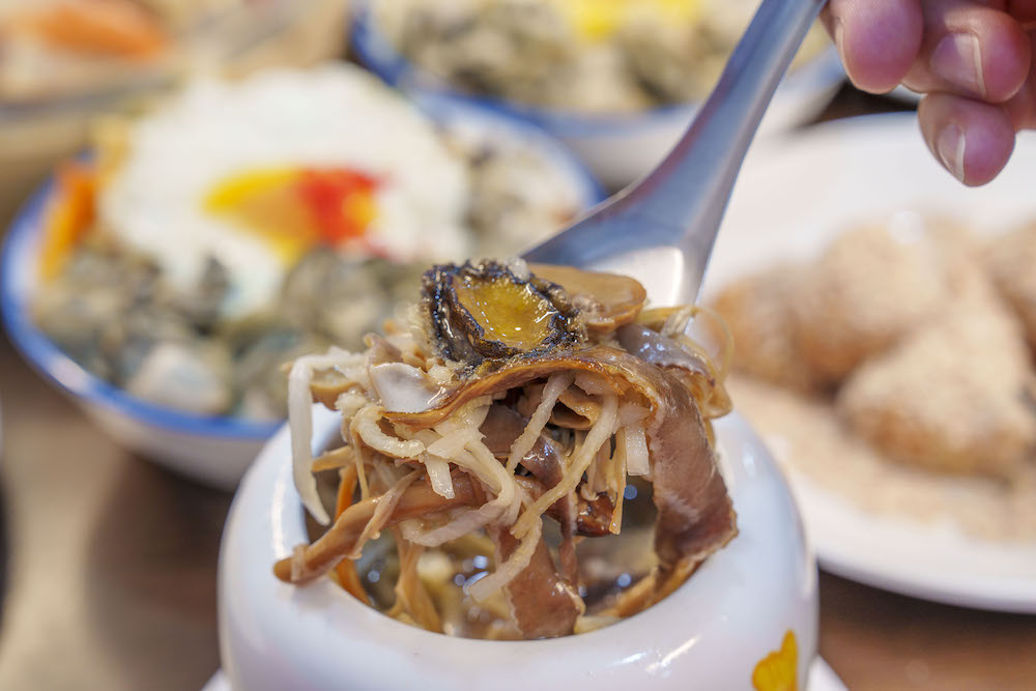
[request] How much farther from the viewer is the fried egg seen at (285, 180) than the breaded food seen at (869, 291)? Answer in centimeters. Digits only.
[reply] 5.3
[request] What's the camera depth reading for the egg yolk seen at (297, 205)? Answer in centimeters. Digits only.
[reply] 34.1
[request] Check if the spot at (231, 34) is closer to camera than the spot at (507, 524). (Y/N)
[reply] N.
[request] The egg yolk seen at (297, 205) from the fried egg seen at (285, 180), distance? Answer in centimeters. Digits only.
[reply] 1.0
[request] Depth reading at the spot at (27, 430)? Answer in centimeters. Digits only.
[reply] 30.2
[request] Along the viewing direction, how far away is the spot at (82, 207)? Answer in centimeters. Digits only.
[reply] 33.7
